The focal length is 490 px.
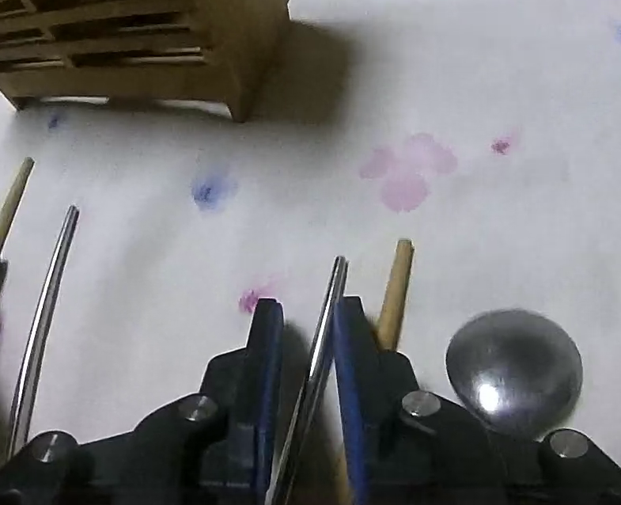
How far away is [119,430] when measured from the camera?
126mm

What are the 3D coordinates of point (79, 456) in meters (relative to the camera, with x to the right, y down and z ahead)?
(-0.039, 0.036, 0.072)

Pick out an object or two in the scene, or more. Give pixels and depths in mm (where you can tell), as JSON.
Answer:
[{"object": "wooden chopstick", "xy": [394, 293], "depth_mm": 129}, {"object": "spoon", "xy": [514, 372], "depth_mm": 112}, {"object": "metal chopstick", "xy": [323, 333]}]

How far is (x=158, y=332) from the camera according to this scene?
0.455 ft

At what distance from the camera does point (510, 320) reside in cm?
11.9

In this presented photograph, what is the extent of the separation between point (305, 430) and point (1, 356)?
11.0cm

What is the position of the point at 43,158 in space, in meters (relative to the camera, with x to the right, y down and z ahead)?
(-0.115, -0.037, 0.185)

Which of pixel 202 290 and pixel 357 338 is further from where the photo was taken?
pixel 202 290

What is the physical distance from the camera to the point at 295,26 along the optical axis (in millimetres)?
189

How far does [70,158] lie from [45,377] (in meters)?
0.091

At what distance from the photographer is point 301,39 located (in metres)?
0.184

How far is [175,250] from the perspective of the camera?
0.494ft

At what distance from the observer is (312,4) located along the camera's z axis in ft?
0.637

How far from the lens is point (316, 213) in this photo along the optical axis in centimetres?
14.6

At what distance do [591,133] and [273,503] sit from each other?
14.4cm

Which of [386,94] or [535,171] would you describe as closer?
[535,171]

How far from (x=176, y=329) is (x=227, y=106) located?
0.267ft
